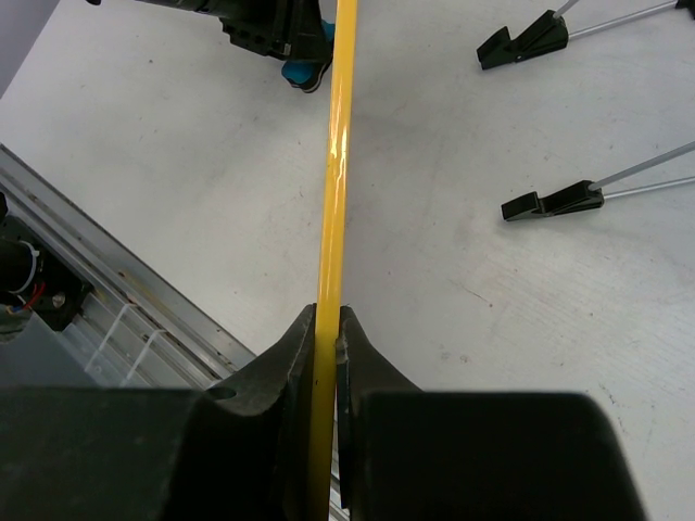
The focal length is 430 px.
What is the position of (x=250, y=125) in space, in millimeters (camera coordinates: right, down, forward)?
(-107, -156, 467)

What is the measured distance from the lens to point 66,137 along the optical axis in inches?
22.59

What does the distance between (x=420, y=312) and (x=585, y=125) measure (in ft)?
0.675

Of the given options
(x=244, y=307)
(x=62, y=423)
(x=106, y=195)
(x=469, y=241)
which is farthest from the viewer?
(x=106, y=195)

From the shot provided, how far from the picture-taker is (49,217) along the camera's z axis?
558mm

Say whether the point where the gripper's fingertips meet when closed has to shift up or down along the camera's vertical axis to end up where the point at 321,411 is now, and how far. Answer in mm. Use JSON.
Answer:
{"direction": "down", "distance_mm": 20}

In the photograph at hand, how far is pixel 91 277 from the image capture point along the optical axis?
1.664ft

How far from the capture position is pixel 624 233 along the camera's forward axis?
32.2 cm

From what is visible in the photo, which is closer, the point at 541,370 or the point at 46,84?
the point at 541,370

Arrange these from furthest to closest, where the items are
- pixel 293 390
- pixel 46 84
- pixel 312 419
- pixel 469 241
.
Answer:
pixel 46 84, pixel 469 241, pixel 312 419, pixel 293 390

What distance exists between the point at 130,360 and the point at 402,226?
328mm

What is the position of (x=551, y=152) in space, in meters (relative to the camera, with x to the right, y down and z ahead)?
(0.170, -0.095, 0.352)

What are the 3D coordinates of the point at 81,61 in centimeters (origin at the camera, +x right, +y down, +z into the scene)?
(-37.6, -29.1, 59.5)

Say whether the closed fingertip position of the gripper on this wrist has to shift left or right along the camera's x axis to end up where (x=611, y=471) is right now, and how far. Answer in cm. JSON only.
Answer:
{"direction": "right", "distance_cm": 2.7}

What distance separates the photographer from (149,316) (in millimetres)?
467

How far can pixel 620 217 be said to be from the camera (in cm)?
32.5

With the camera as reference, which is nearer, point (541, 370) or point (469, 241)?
point (541, 370)

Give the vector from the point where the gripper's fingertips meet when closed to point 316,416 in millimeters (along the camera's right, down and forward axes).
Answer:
(-2, 21, -41)

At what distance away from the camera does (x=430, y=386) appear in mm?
349

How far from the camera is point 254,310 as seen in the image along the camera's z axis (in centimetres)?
42.0

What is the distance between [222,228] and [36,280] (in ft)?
0.851

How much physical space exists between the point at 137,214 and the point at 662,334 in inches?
20.71

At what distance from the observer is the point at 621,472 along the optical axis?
0.032 metres

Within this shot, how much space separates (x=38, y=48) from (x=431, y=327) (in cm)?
71.6

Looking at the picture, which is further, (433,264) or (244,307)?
(244,307)

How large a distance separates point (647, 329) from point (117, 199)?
0.557m

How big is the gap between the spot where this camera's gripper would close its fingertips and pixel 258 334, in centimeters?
27.9
